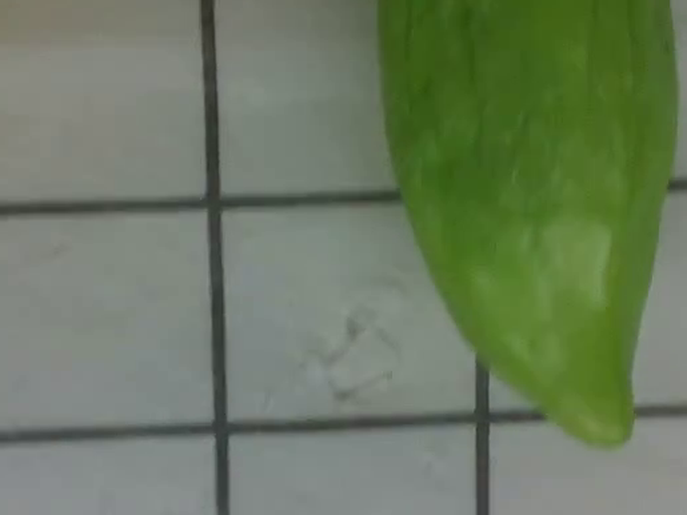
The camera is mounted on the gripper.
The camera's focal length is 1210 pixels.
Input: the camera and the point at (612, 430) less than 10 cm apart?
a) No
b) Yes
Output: a
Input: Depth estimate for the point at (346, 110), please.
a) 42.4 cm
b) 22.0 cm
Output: b
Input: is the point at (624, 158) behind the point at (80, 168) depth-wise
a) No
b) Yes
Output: a
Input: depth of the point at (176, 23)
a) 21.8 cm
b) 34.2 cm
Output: a
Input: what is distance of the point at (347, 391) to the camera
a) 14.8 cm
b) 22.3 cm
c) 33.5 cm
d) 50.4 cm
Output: b
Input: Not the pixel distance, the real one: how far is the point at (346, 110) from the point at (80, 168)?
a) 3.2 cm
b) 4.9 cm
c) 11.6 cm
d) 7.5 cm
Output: b
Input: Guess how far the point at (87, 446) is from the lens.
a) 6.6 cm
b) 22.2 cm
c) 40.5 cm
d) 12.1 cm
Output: b
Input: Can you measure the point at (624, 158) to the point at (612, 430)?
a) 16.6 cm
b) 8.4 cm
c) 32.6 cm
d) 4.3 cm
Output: d
